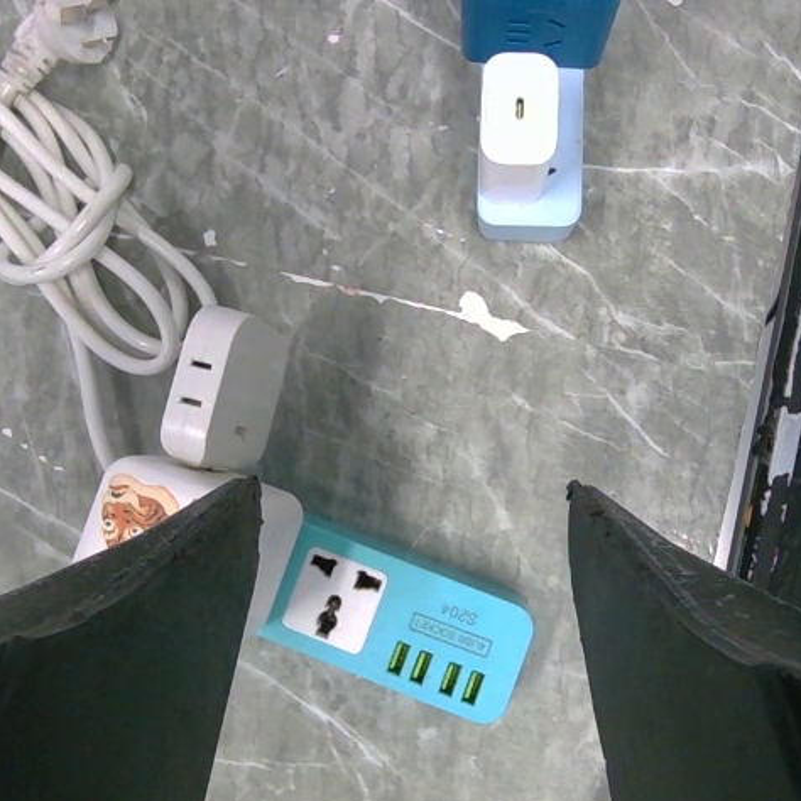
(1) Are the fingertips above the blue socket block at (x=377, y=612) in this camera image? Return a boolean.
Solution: True
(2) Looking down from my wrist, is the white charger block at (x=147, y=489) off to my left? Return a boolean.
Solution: True
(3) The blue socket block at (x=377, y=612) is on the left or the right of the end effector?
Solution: Left
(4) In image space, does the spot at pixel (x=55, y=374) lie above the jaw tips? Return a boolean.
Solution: True
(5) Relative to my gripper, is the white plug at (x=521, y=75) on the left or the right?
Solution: Right
